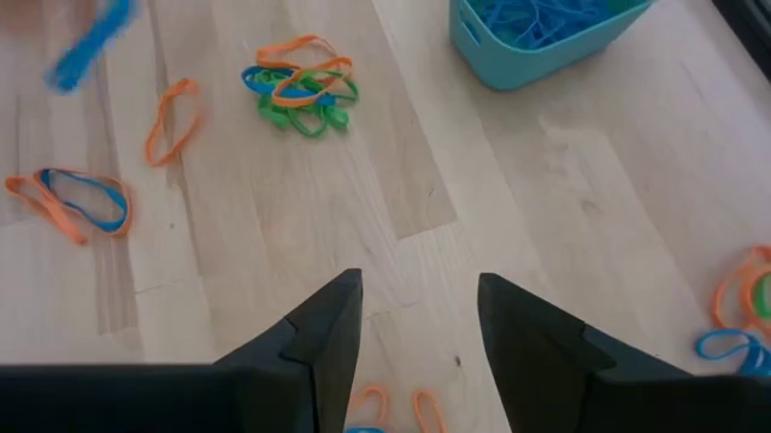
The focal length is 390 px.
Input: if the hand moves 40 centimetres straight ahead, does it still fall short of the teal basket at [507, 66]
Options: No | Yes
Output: No
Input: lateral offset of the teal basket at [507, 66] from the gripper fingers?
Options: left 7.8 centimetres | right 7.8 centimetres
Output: right 7.8 centimetres
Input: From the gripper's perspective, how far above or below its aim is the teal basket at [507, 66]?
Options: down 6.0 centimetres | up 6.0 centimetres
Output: up 6.0 centimetres
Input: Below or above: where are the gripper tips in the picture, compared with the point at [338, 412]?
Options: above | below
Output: above
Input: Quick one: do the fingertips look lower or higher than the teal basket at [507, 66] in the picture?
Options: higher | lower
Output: lower
